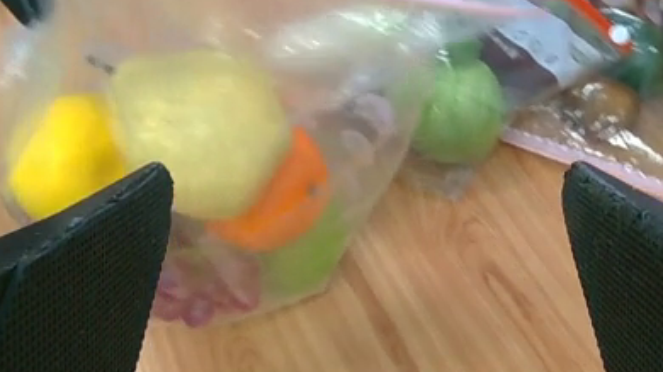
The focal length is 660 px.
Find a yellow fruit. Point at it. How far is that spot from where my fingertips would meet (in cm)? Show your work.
Where the fingertips would meet: at (368, 184), depth ≈ 14.9 cm
Yellow fruit: at (68, 157), depth ≈ 30.4 cm
Forward = object depth - fingertip depth = 30.4 - 14.9 = 15.5 cm
Right of the fingertips ≈ -14.0 cm
Down from the fingertips ≈ 0.9 cm
Total distance = sqrt(forward^2 + right^2 + down^2) = sqrt(15.5^2 + (-14.0)^2 + 0.9^2) = 20.9 cm
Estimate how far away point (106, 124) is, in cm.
30.9
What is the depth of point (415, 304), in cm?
48.7
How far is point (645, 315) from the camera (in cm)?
10.9
